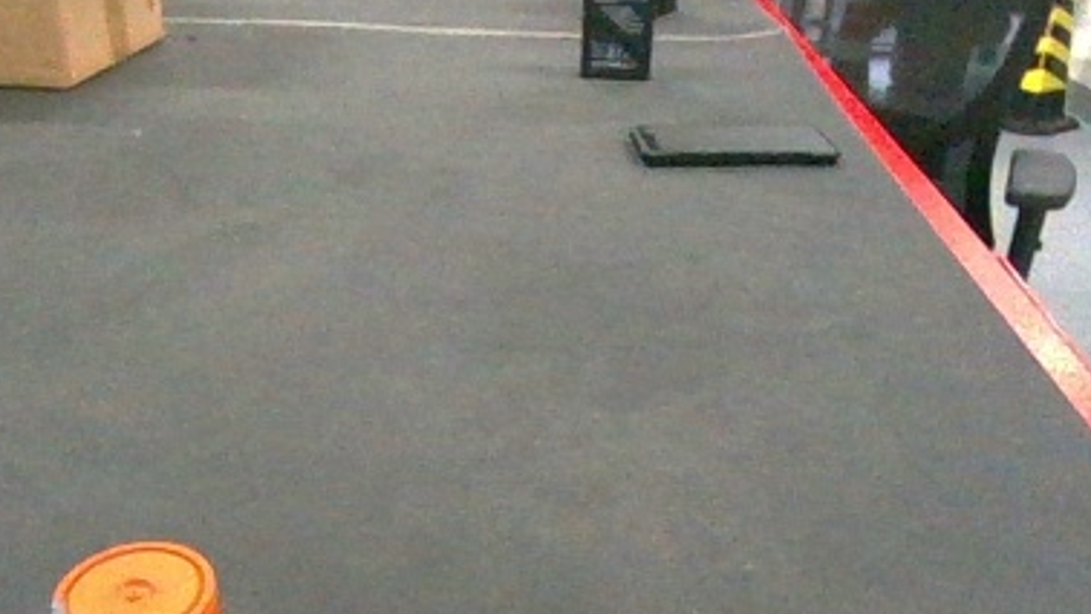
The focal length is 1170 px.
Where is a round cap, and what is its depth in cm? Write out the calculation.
Location: (139, 592)
Edges: (56, 595), (212, 595)
Span in the image = 212 − 56 = 156 px
True span ≈ 4.5 cm
Distance from the camera = focal length × true span ÷ span in the image = 1170 × 4.5 ÷ 156 = 33.8 cm
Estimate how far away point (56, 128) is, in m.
1.030
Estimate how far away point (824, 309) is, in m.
0.730
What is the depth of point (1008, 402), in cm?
62.5
